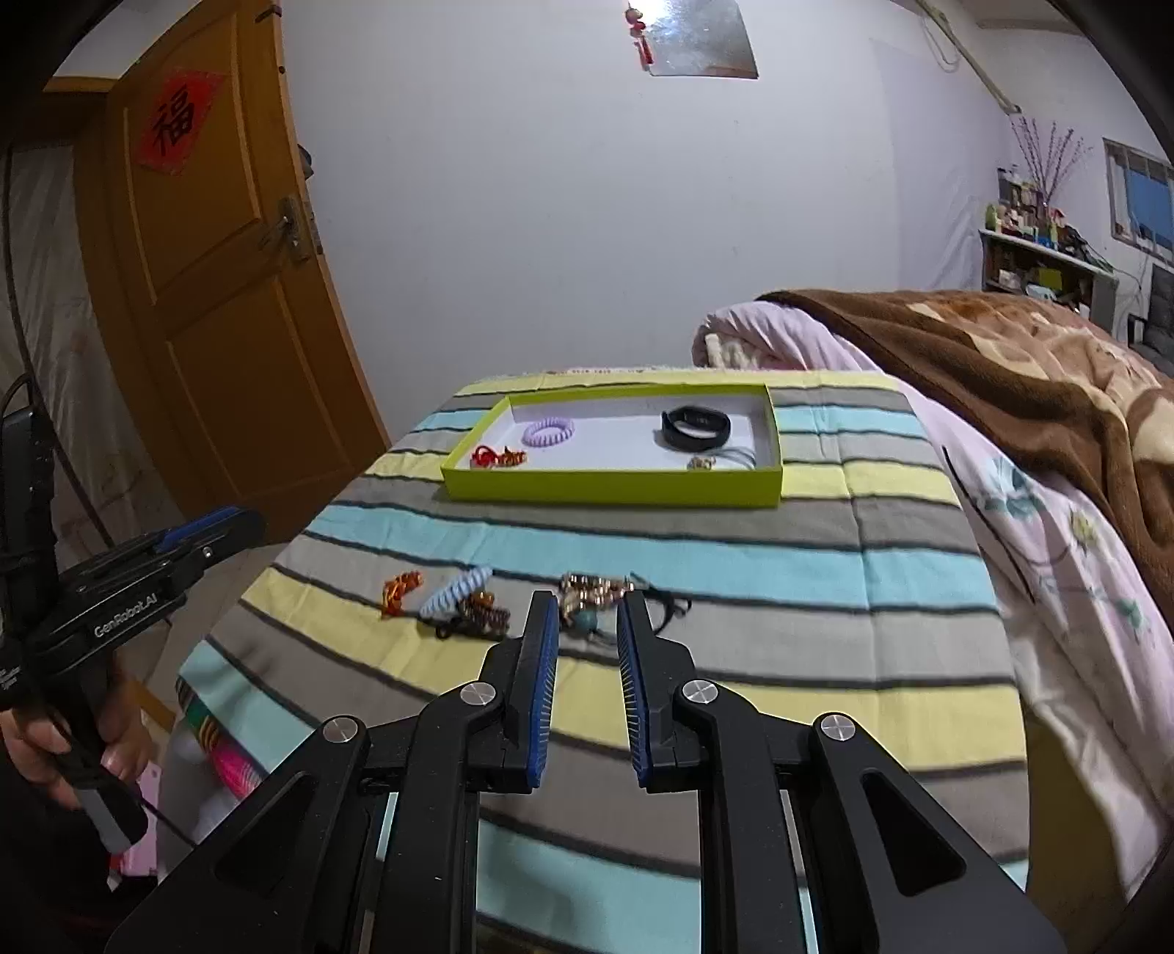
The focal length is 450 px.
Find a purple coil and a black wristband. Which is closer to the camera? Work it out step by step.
Purple coil: at (548, 432), depth ≈ 46.8 cm
Black wristband: at (698, 419), depth ≈ 41.4 cm
Compare the depths: 41.4 < 46.8
Closer to the camera: black wristband
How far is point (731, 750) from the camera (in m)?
0.061
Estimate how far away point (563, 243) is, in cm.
124.6
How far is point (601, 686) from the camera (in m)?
0.224
